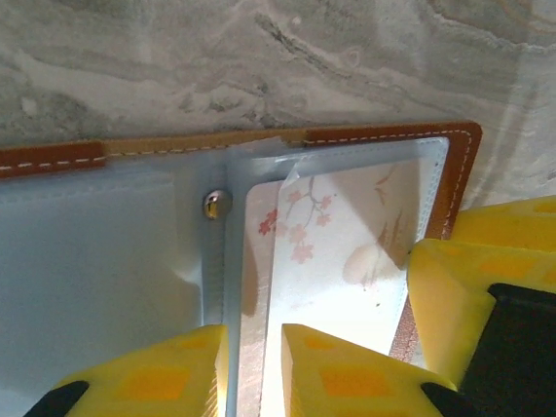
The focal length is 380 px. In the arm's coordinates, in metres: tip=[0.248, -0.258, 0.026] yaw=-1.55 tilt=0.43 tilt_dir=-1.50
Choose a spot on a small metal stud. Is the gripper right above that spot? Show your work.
Small metal stud: pixel (216, 204)
Where the gripper would land: (249, 336)
Error right in the image ≈ -0.005 m
Error up in the image ≈ 0.037 m
Image right, in the arm's axes = (cos(yaw), sin(yaw)) = (cos(-1.55), sin(-1.55)) = (0.021, -1.000)
Image up, in the arm's axes = (-sin(yaw), cos(yaw)) = (1.000, 0.021)
Move = error right · image right + error up · image up = -0.005 · (0.021, -1.000) + 0.037 · (1.000, 0.021) = (0.037, 0.006) m
Goal = tip + move = (0.248, -0.258) + (0.037, 0.006) = (0.285, -0.252) m
Length of the move = √(0.037² + 0.006²) = 0.037 m
Lined up (within 0.02 m)? 0.037 ≥ 0.02, so no
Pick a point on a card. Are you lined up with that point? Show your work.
Card: pixel (342, 220)
Where the gripper would land: (249, 336)
Error right in the image ≈ 0.026 m
Error up in the image ≈ 0.027 m
Image right, in the arm's axes = (cos(yaw), sin(yaw)) = (cos(-1.55), sin(-1.55)) = (0.021, -1.000)
Image up, in the arm's axes = (-sin(yaw), cos(yaw)) = (1.000, 0.021)
Move = error right · image right + error up · image up = 0.026 · (0.021, -1.000) + 0.027 · (1.000, 0.021) = (0.028, -0.025) m
Goal = tip + move = (0.248, -0.258) + (0.028, -0.025) = (0.276, -0.283) m
Length of the move = √(0.028² + (-0.025)²) = 0.038 m
Lined up (within 0.02 m)? 0.038 ≥ 0.02, so no
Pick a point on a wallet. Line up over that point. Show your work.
Wallet: pixel (20, 157)
Where the gripper would land: (249, 336)
Error right in the image ≈ -0.039 m
Error up in the image ≈ 0.051 m
Image right, in the arm's axes = (cos(yaw), sin(yaw)) = (cos(-1.55), sin(-1.55)) = (0.021, -1.000)
Image up, in the arm's axes = (-sin(yaw), cos(yaw)) = (1.000, 0.021)
Move = error right · image right + error up · image up = -0.039 · (0.021, -1.000) + 0.051 · (1.000, 0.021) = (0.050, 0.040) m
Goal = tip + move = (0.248, -0.258) + (0.050, 0.040) = (0.298, -0.218) m
Length of the move = √(0.050² + 0.040²) = 0.064 m
Already lined up (within 0.02 m)? 0.064 ≥ 0.02, so no
